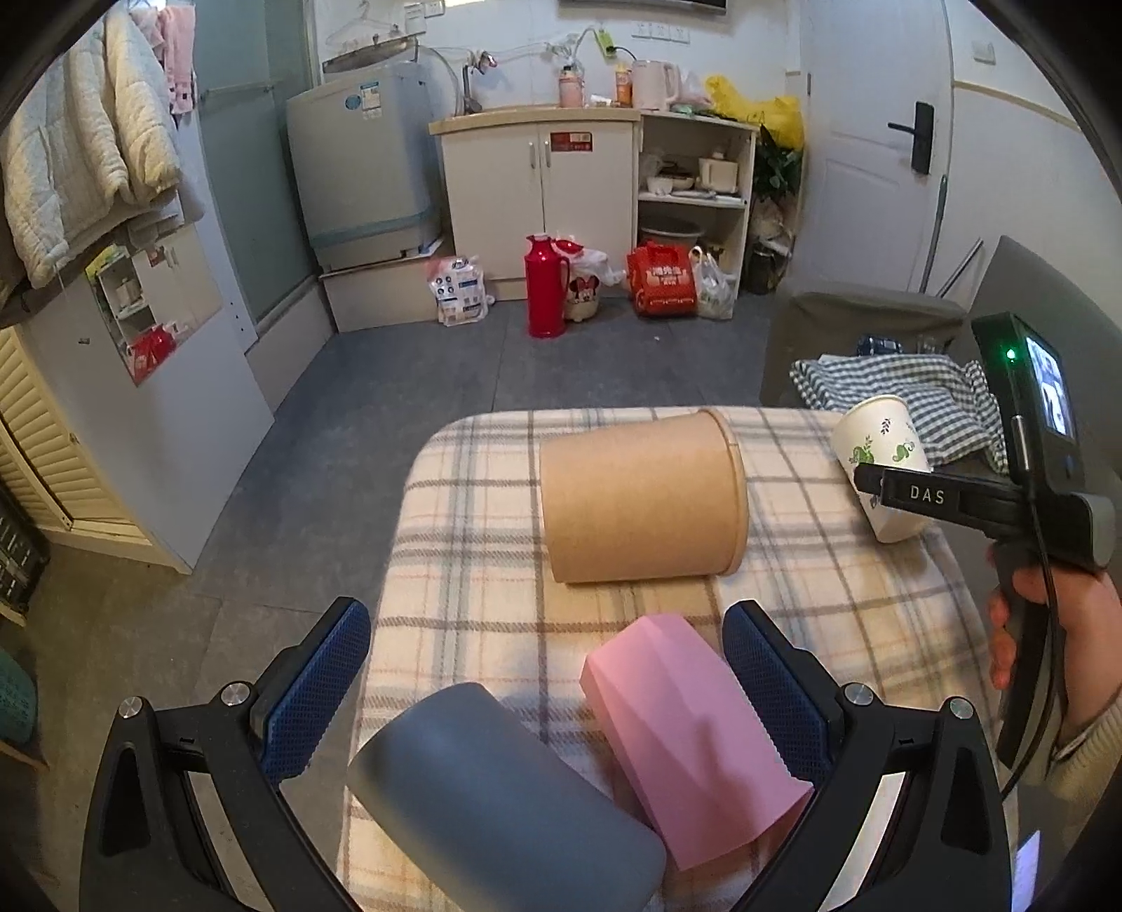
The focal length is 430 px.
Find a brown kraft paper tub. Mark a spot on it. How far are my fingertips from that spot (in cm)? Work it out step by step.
Where the fingertips would meet: pixel (544, 592), depth ≈ 13.1 cm
Brown kraft paper tub: pixel (642, 495), depth ≈ 17.7 cm
Ahead = object depth - fingertip depth = 17.7 - 13.1 = 4.6 cm
Right of the fingertips ≈ 4.1 cm
Down from the fingertips ≈ -2.8 cm
Total distance = √(ahead² + right² + down²) = √(4.6² + 4.1² + (-2.8)²) = 6.8 cm
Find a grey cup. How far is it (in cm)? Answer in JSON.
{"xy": [505, 800], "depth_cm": 10.4}
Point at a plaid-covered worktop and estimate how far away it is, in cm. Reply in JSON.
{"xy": [477, 534], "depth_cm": 25.5}
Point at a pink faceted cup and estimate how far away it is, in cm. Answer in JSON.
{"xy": [695, 737], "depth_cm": 12.2}
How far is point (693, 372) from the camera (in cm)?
128.1
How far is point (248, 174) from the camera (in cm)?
91.2
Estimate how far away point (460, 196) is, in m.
1.350
